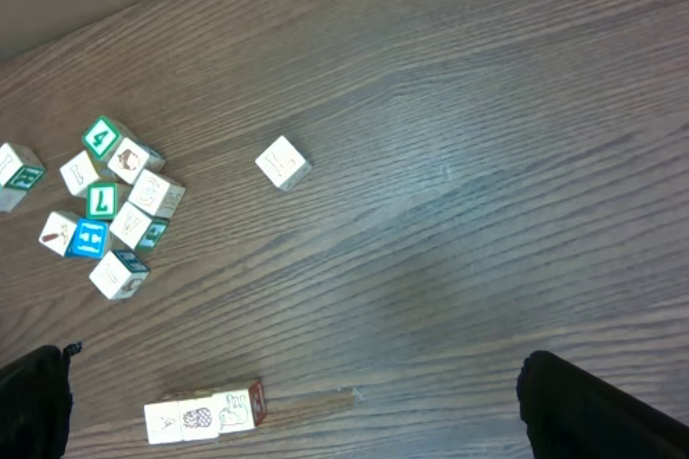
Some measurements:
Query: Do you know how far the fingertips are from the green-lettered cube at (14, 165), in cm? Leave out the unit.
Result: 41.9
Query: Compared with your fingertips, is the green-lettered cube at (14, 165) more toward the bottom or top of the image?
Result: top
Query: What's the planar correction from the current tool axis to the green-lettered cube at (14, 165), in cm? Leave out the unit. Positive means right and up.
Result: -26.9, -6.4
